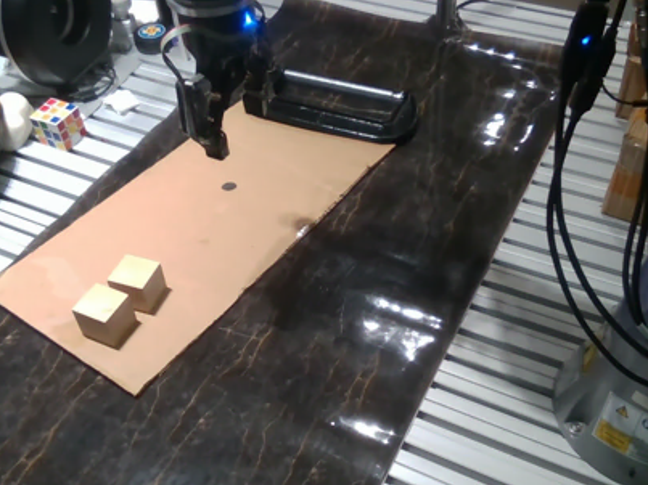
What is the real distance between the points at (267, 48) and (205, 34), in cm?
12.2
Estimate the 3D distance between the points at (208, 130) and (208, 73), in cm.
5.8
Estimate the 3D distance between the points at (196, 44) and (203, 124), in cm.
7.8
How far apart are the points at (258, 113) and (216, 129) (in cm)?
10.1
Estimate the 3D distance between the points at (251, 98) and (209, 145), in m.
0.10
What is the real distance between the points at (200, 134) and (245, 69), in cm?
8.9
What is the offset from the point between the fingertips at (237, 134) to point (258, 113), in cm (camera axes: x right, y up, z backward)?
2.2, 2.9, -2.2
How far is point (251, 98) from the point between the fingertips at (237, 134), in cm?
4.7
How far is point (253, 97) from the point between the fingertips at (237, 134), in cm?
4.8
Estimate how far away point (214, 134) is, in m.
0.78
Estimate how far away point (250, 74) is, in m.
0.80
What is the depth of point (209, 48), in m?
0.72
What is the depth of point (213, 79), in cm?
74.5
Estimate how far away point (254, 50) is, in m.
0.82
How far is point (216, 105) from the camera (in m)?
0.77
